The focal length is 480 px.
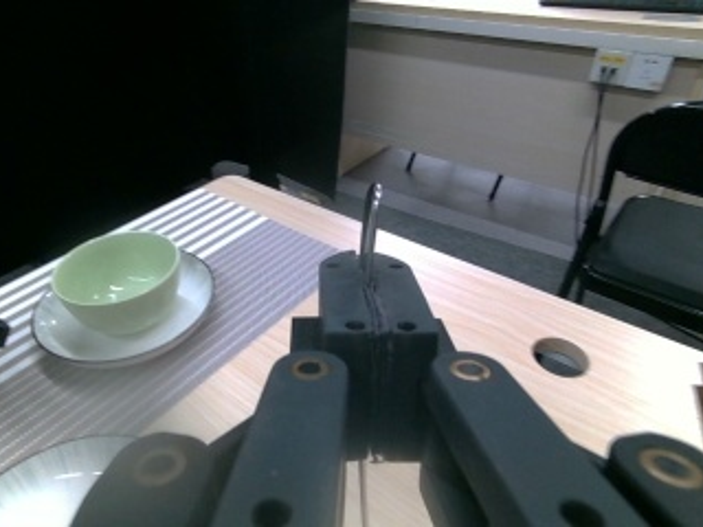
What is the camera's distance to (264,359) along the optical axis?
454 millimetres

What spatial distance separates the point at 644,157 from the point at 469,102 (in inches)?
33.79

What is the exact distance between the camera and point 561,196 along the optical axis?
79.68 inches

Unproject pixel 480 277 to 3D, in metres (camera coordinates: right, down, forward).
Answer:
(0.146, 0.016, 0.557)

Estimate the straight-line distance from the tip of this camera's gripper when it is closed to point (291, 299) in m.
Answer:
0.42

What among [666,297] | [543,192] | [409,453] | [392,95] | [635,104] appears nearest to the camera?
[409,453]

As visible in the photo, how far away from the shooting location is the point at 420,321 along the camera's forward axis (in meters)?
0.08

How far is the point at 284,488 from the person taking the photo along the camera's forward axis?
0.05m

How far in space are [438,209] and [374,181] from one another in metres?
0.36

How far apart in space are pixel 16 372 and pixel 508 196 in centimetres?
190.6

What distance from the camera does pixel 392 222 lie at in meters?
1.89

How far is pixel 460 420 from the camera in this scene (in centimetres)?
6.2

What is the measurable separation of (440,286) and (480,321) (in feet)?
0.21

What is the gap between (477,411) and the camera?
0.06 m

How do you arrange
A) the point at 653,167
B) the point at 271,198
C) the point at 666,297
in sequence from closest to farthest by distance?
the point at 271,198 → the point at 653,167 → the point at 666,297

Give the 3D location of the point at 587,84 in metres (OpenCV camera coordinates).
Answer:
(0.651, -0.497, 1.361)

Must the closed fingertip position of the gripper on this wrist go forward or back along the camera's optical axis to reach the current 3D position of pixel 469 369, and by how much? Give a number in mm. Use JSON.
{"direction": "back", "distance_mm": 41}

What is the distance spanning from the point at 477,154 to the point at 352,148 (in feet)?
2.27

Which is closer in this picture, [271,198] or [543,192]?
[271,198]

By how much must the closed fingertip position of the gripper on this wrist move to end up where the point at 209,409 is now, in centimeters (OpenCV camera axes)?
(-12.4, 12.1, 29.5)

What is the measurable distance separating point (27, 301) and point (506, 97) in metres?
1.43

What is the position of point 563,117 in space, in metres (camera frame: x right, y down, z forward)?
(0.621, -0.431, 1.444)

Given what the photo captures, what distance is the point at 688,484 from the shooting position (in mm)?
52

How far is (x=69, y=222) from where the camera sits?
142.2 cm

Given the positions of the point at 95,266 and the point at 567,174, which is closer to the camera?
the point at 95,266

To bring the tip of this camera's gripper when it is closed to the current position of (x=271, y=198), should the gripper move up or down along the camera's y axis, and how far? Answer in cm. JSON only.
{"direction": "up", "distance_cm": 10.3}

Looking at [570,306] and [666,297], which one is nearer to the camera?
[570,306]
